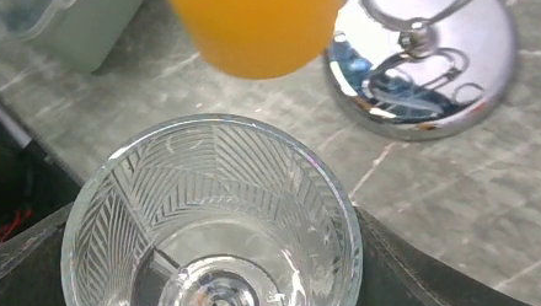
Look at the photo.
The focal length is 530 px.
Q1. Camera-to-pixel (x=261, y=101) range (centimeters)?
A1. 45.1cm

Q2. Camera-to-pixel (x=417, y=267) range (centimeters)?
A2. 9.9cm

Q3. Camera-to-pixel (x=466, y=182) range (centimeters)?
A3. 40.3cm

Q4. Camera-to-pixel (x=435, y=0) range (centimeters)?
A4. 42.3cm

Q5. Camera-to-pixel (x=245, y=282) range (centimeters)?
A5. 13.7cm

Q6. Camera-to-pixel (x=496, y=251) range (centimeters)?
A6. 38.6cm

Q7. the depth at pixel (x=512, y=239) (centimeters)?
A7. 38.7cm

Q8. Next, the distance between pixel (x=261, y=101) and pixel (x=245, y=282). [centimeters]
A8. 32.3cm

